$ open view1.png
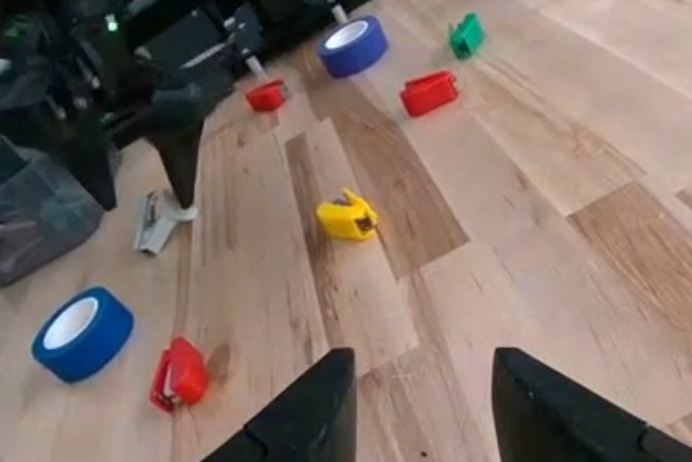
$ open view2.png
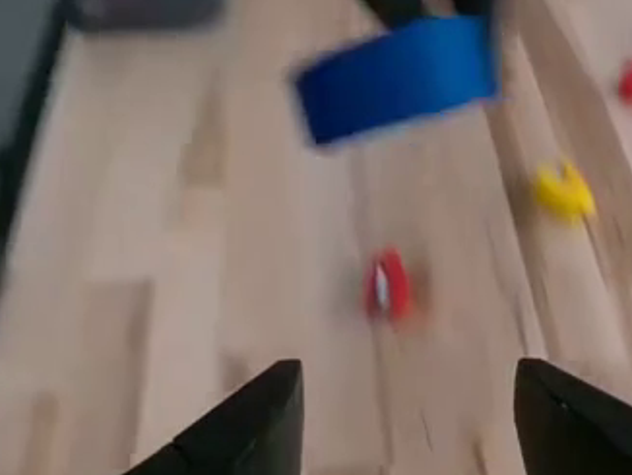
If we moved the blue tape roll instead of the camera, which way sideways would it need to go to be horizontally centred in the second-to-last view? Right.
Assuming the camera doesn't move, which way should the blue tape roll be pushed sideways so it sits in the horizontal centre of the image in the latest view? Left.
